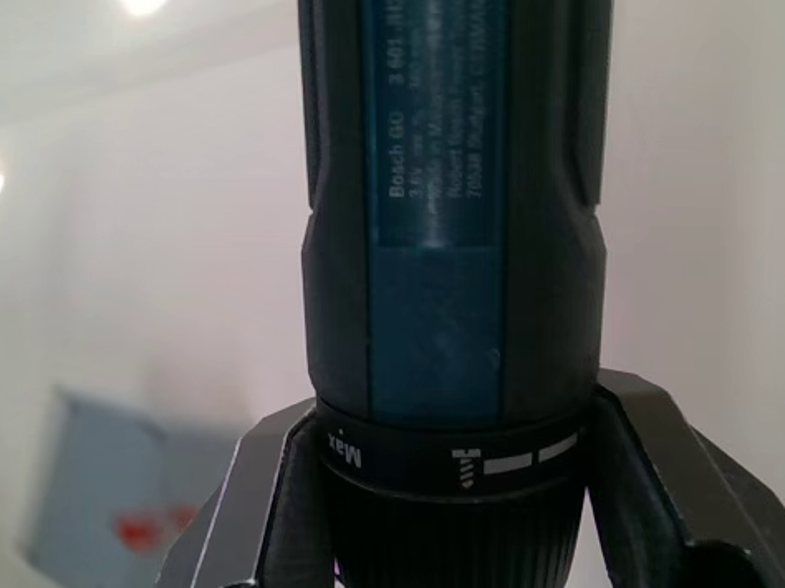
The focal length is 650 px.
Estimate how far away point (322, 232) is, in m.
0.070
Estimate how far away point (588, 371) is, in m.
0.075
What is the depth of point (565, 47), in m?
0.062
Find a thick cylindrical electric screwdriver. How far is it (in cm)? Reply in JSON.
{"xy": [456, 75], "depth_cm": 6.1}
